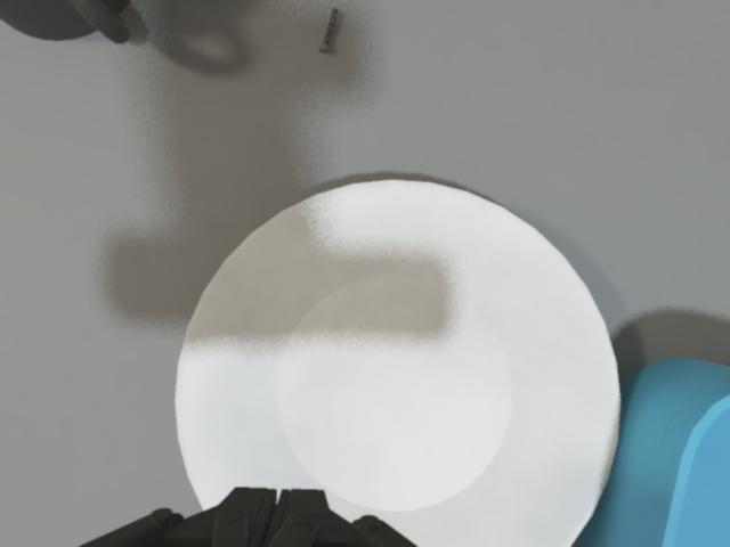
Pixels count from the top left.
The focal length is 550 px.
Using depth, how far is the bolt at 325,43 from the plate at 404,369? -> 16.8 cm
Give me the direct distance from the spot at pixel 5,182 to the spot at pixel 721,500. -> 39.1 cm
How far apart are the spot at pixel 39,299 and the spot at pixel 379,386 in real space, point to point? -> 18.1 cm
